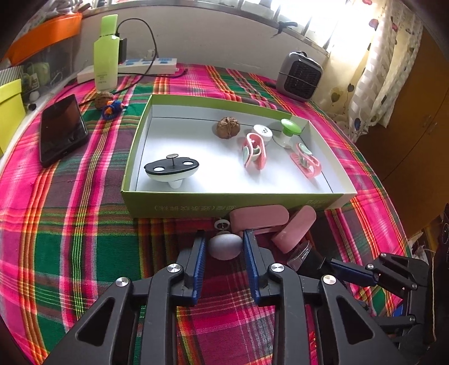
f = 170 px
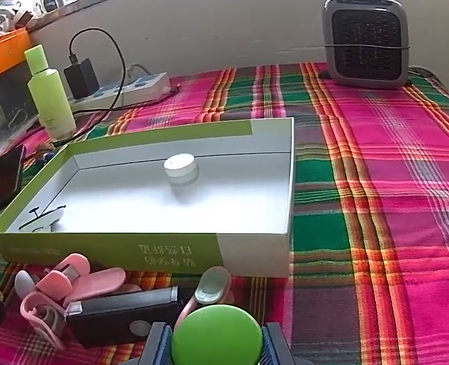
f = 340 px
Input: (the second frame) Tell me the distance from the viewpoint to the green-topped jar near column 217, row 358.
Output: 0.100 m
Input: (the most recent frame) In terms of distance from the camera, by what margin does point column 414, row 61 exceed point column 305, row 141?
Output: 0.281 m
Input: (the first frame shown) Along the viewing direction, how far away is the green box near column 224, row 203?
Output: 0.121 m
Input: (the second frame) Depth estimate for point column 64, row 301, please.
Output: 0.177 m
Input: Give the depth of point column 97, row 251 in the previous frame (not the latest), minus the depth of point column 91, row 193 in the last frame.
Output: -0.210 m
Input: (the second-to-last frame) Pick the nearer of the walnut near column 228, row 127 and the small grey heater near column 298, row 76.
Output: the walnut
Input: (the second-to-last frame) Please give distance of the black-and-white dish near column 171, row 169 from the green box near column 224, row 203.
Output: 0.048 m
